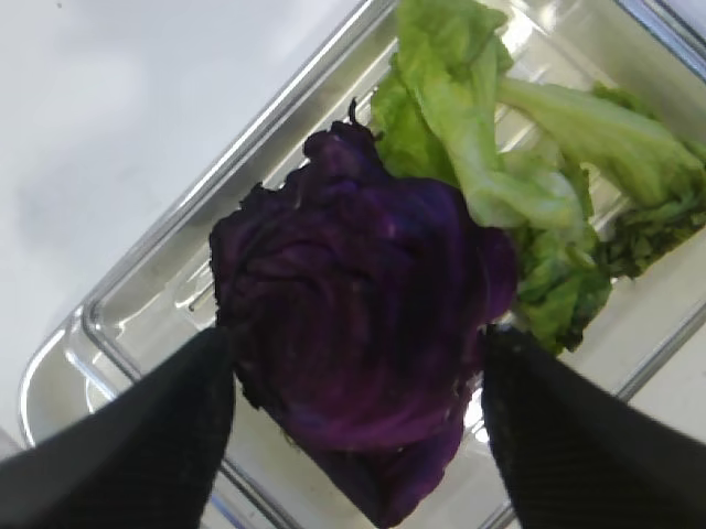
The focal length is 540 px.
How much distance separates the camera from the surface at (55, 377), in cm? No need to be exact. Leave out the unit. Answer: 20
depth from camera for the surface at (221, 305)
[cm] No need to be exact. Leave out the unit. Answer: 18
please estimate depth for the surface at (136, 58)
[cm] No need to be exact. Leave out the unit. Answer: 21
